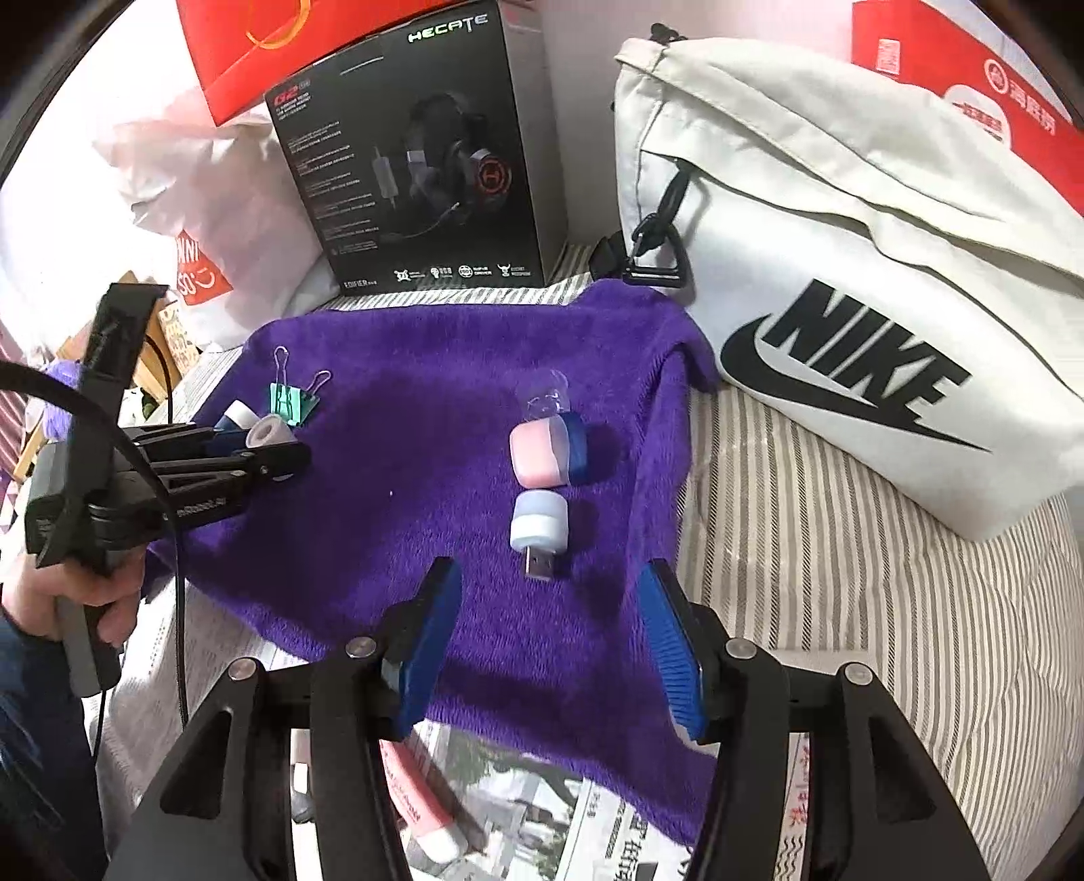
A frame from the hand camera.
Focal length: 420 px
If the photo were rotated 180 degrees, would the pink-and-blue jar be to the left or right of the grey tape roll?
left
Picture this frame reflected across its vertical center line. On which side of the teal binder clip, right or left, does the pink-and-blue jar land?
left
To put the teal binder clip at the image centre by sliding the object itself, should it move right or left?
right
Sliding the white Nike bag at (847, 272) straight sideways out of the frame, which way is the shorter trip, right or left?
right
